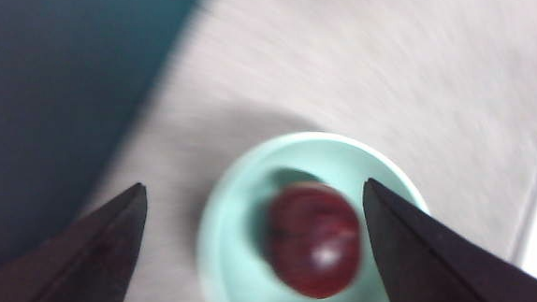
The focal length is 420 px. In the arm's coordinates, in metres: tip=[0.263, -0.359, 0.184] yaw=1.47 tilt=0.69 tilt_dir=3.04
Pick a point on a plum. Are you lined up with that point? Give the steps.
Plum: at (313, 237)
Going straight down, the gripper lands at: (258, 217)
Gap right in the image ≈ 0.028 m
Gap up in the image ≈ -0.012 m
Image right, in the arm's axes = (cos(yaw), sin(yaw)) = (cos(1.47), sin(1.47)) = (0.101, 0.995)
Image up, in the arm's axes = (-sin(yaw), cos(yaw)) = (-0.995, 0.101)
Move = gap right × image right + gap up × image up = 0.028 × (0.101, 0.995) + (-0.012) × (-0.995, 0.101) = (0.015, 0.027) m
New position = tip + move = (0.263, -0.359) + (0.015, 0.027) = (0.278, -0.332) m
Distance to move = √(0.015² + 0.027²) = 0.031 m
Lined up (within 0.02 m)? 0.031 ≥ 0.02, so no
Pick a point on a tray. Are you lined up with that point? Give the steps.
Tray: at (63, 53)
Going straight down, the gripper lands at: (258, 217)
Gap right in the image ≈ -0.131 m
Gap up in the image ≈ 0.106 m
Image right, in the arm's axes = (cos(yaw), sin(yaw)) = (cos(1.47), sin(1.47)) = (0.101, 0.995)
Image up, in the arm's axes = (-sin(yaw), cos(yaw)) = (-0.995, 0.101)
Move = gap right × image right + gap up × image up = -0.131 × (0.101, 0.995) + 0.106 × (-0.995, 0.101) = (-0.119, -0.120) m
New position = tip + move = (0.263, -0.359) + (-0.119, -0.120) = (0.144, -0.479) m
Distance to move = √((-0.119)² + (-0.120)²) = 0.169 m
Lined up (within 0.02 m)? 0.169 ≥ 0.02, so no
